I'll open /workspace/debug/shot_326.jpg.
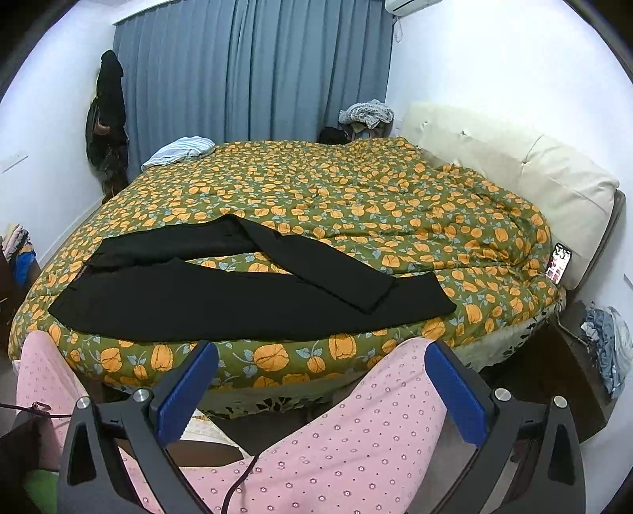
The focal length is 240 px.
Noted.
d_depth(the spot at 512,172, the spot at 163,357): 46.6 cm
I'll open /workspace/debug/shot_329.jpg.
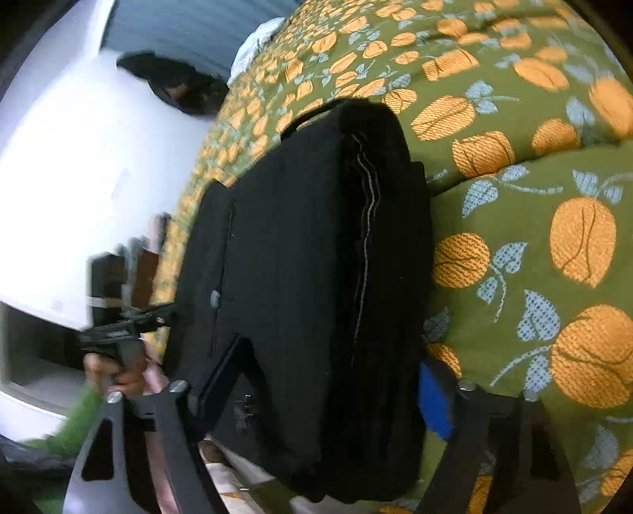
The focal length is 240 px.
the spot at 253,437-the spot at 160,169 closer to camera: the spot at 253,437
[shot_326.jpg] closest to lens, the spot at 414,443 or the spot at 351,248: the spot at 414,443
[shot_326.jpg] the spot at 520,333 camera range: 64.6 cm
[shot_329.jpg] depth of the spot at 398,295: 8.2 cm
